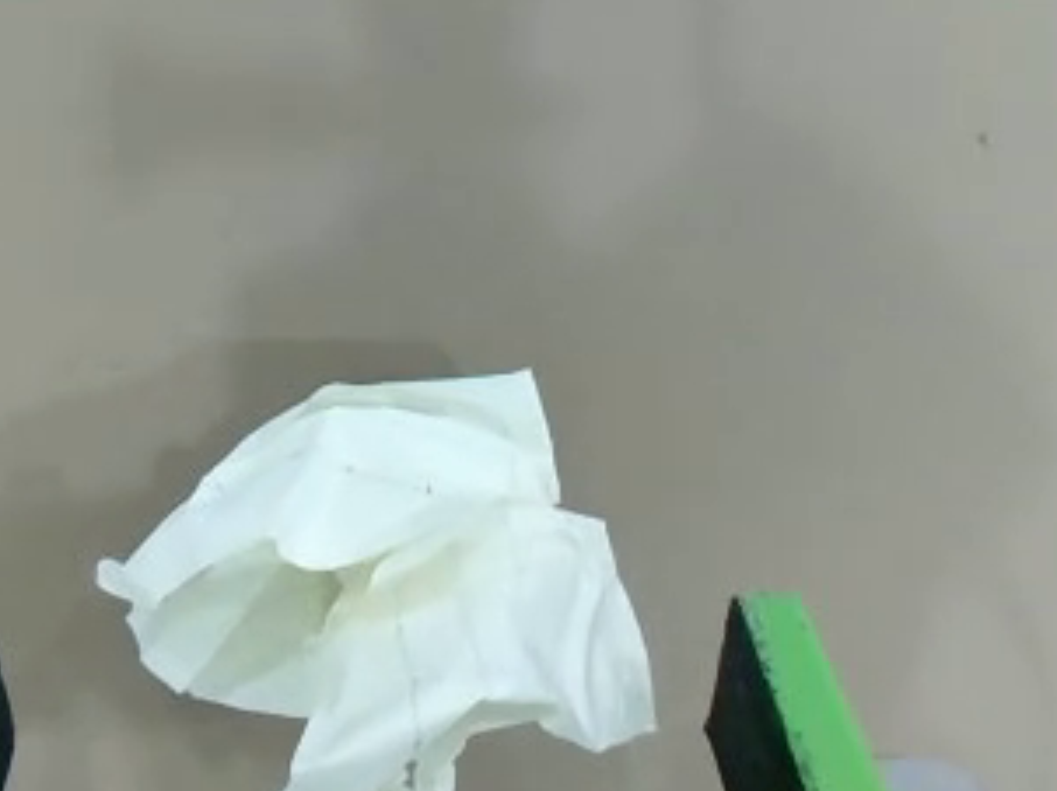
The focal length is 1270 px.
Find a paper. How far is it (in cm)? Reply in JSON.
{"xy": [376, 575], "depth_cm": 14.6}
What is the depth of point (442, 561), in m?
0.15
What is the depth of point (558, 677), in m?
0.14
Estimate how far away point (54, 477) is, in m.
0.17
